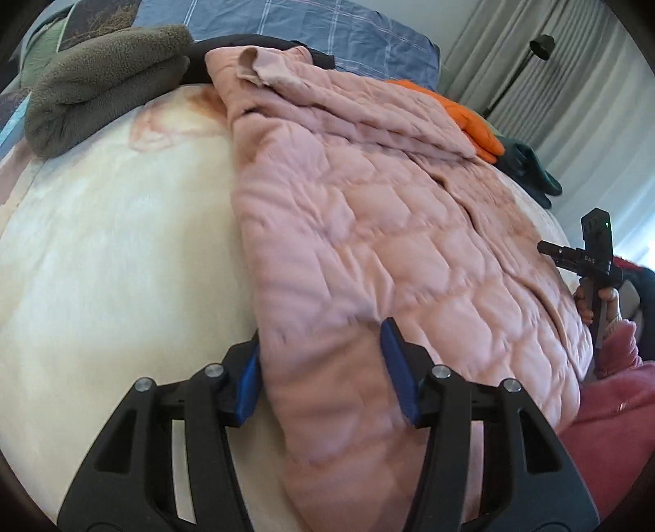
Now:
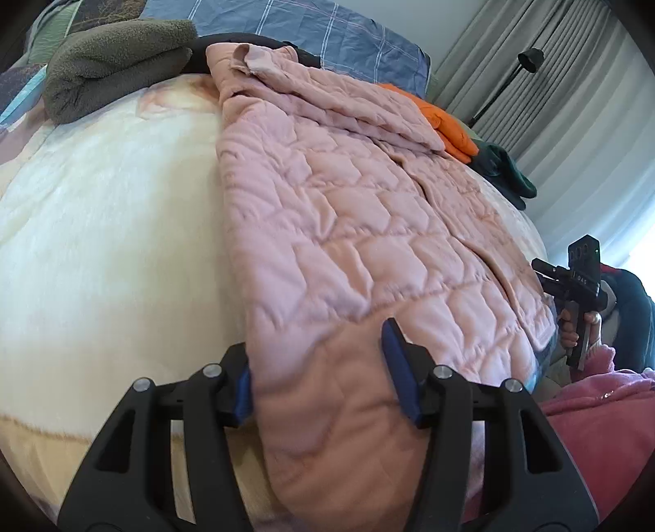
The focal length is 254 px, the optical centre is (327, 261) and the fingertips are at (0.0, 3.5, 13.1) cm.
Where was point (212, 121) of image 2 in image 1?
[221, 149]
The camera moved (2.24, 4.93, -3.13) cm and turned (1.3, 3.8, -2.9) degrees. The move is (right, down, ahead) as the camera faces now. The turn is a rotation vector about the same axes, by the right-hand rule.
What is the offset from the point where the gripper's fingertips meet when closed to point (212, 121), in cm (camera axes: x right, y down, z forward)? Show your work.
Match in image 1: (221, 149)
Lens distortion: too large to triangulate
Depth ~ 21.0 cm
Right of the camera ~ -11.8 cm
Down from the camera ~ -14.2 cm
Offset = (right, down, depth) - fingertips = (-11.8, -14.2, 21.0) - (0.0, 3.5, 13.1) = (-11.8, -17.7, 7.9) cm
Would the fingertips close on that exact spot? no
